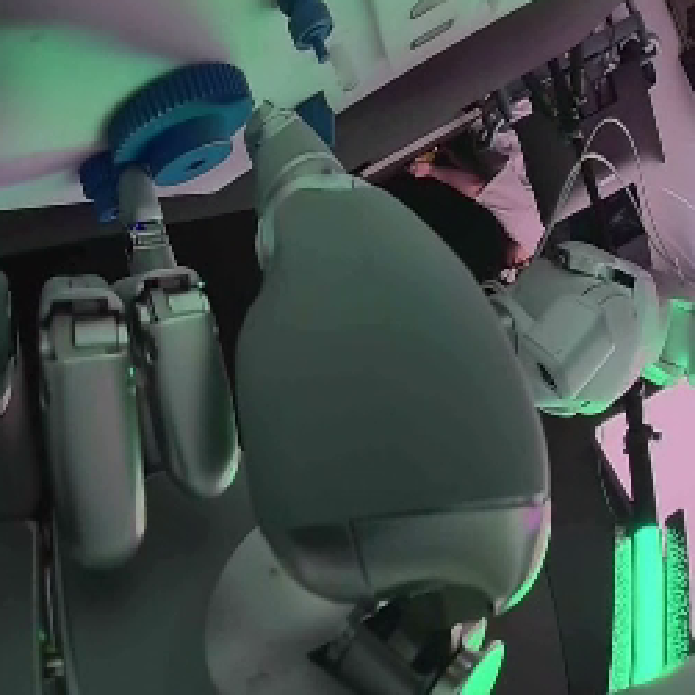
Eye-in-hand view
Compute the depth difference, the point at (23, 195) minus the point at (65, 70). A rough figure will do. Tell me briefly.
by 4 cm
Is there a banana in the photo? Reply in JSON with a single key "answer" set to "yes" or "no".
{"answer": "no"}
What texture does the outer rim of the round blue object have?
Ridged, like gear teeth
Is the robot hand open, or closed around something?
It is partly closed, with its fingertips around a blue gear-like object.
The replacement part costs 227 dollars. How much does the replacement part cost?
227 dollars
